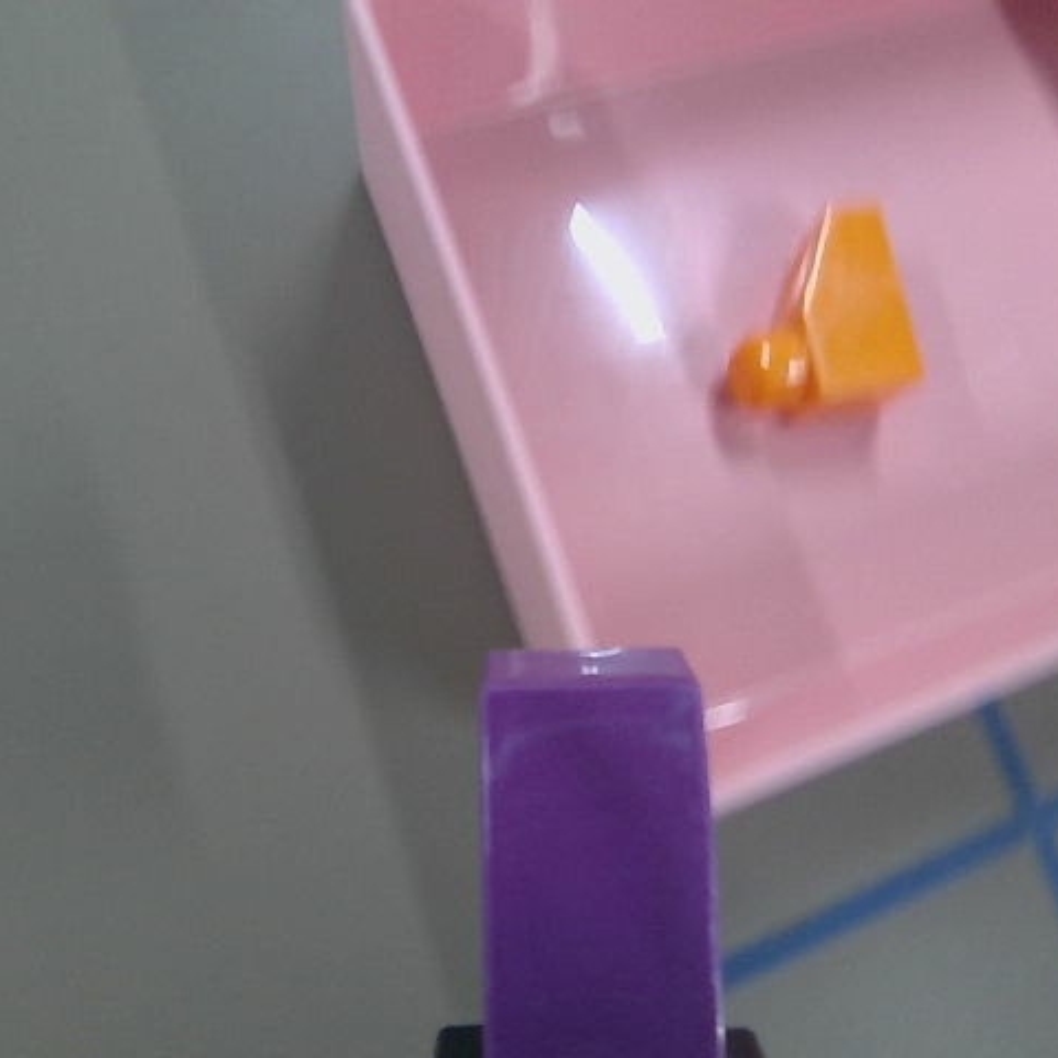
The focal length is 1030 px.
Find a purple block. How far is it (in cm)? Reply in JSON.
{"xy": [600, 858], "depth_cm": 12.7}
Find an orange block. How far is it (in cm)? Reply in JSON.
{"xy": [840, 347], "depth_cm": 34.0}
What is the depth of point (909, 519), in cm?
36.8
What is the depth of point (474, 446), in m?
0.304
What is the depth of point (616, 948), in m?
0.126
